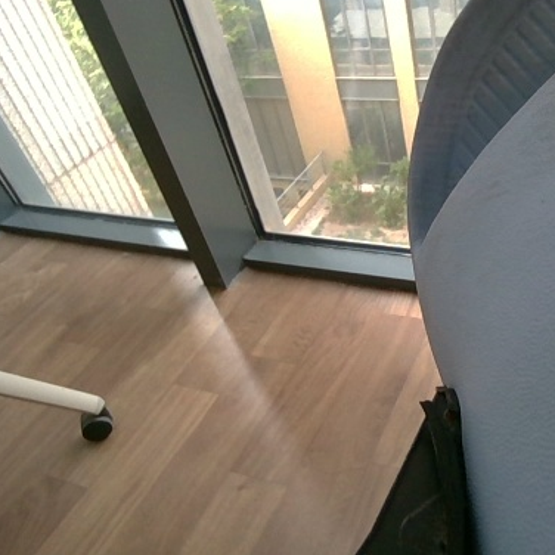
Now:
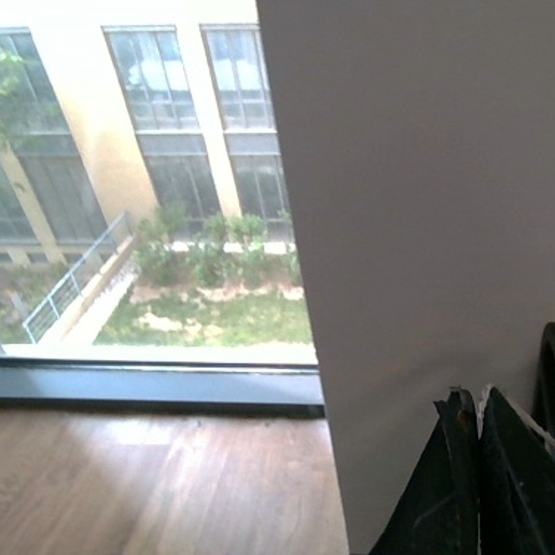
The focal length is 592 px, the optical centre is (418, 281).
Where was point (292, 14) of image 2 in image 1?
out of view
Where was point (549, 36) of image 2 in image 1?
out of view
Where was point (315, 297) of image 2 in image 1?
out of view
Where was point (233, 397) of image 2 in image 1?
hidden
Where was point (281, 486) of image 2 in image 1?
hidden
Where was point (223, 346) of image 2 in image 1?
hidden
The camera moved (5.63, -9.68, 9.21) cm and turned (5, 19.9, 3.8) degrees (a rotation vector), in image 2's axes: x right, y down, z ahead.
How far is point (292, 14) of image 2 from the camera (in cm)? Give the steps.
In image 1: out of view, so can't triangulate
Estimated depth ≈ 34.2 cm
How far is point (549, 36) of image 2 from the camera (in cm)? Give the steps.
In image 1: out of view, so can't triangulate
Estimated depth ≈ 34.6 cm
